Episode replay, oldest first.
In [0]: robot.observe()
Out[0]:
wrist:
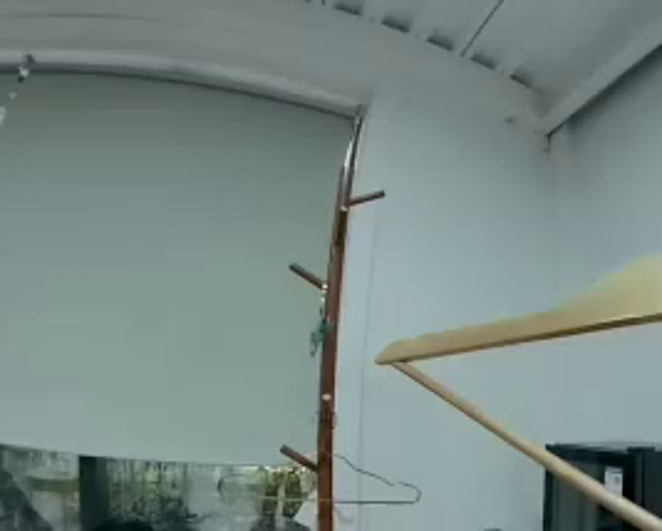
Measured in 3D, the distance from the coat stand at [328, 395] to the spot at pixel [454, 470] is 0.9 m.
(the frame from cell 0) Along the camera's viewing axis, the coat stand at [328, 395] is 0.8 m out.
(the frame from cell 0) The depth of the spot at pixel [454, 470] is 1.3 m.
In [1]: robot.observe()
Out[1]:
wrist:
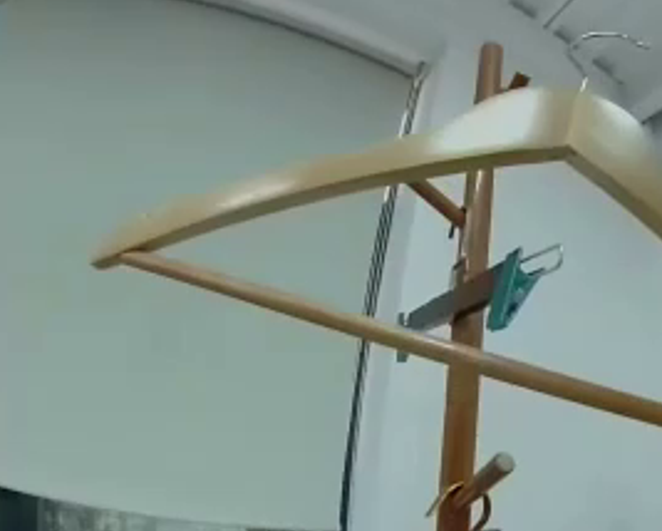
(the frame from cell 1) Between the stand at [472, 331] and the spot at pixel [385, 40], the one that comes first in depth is the stand at [472, 331].
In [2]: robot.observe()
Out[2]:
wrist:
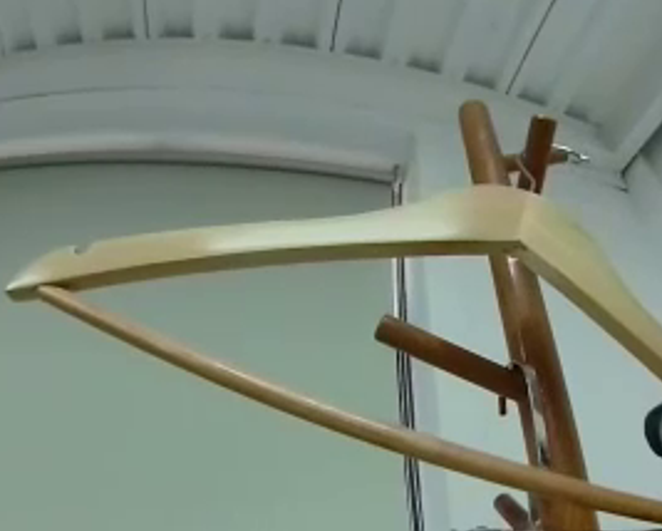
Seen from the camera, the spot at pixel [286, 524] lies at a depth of 0.8 m.
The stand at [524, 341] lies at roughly 0.2 m from the camera.
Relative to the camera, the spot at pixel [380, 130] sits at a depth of 1.4 m.
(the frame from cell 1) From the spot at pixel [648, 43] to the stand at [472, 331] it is 1.8 m.
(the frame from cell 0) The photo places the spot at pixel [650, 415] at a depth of 0.9 m.
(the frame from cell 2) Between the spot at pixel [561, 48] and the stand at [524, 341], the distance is 1.6 m.
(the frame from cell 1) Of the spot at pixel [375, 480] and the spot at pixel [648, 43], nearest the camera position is the spot at pixel [375, 480].
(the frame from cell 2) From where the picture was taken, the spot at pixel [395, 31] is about 1.4 m away.
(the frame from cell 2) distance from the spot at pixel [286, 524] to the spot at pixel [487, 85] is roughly 1.7 m
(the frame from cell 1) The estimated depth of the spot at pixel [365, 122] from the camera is 1.4 m.
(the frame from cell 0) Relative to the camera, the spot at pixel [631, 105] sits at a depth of 1.4 m.
